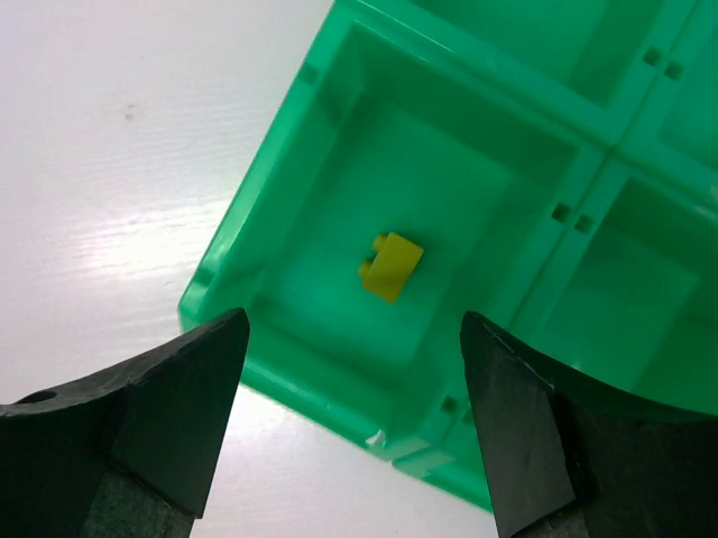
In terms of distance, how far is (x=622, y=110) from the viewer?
160 mm

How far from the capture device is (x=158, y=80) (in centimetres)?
24.1

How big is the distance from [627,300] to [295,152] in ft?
0.658

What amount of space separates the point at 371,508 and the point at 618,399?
229 mm

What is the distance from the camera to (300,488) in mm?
263

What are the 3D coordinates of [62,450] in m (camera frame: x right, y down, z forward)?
(-0.043, 0.026, 0.062)

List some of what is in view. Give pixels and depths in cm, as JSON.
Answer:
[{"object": "green tray", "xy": [263, 168], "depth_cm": 16.9}]

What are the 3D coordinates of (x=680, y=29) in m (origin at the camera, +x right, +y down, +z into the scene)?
(0.113, -0.086, 0.158)

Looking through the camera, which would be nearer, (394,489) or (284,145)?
(284,145)

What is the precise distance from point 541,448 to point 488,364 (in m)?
0.036

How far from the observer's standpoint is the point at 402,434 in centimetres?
19.7

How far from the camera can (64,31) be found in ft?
0.785

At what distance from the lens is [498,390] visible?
104 mm

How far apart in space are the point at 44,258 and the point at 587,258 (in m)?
0.309

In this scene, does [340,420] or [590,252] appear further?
[590,252]

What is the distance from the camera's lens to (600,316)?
24.9cm

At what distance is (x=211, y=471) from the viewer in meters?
0.119

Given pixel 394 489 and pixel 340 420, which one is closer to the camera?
pixel 340 420
